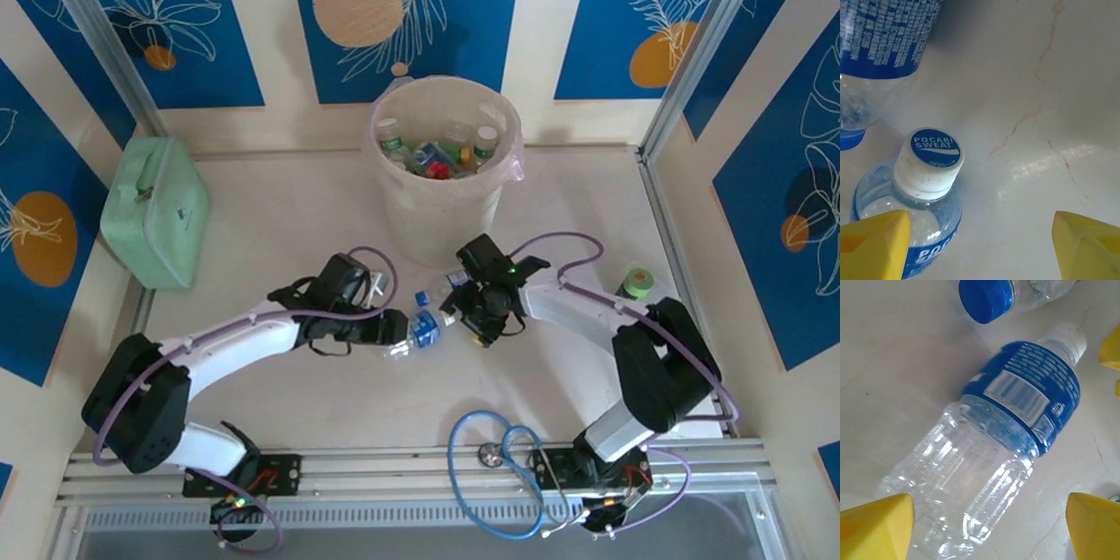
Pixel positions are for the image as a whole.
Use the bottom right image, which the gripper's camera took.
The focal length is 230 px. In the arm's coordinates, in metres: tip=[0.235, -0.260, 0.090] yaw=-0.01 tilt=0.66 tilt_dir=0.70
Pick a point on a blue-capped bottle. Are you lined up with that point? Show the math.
Blue-capped bottle: at (992, 298)
Going straight down, the gripper lands at: (935, 468)
Offset right in the image ≈ 0.021 m
Offset up in the image ≈ 0.101 m
Image right, in the arm's axes = (cos(yaw), sin(yaw)) = (cos(-0.01), sin(-0.01)) = (1.000, -0.010)
Image up, in the arm's axes = (-sin(yaw), cos(yaw)) = (0.010, 1.000)
Move = offset right · image right + offset up · image up = 0.021 · (1.000, -0.010) + 0.101 · (0.010, 1.000) = (0.022, 0.101) m
Target = tip + move = (0.235, -0.260) + (0.022, 0.101) = (0.257, -0.159) m
Distance to move = √(0.022² + 0.101²) = 0.103 m
Lined up (within 0.02 m)? 0.103 ≥ 0.02, so no
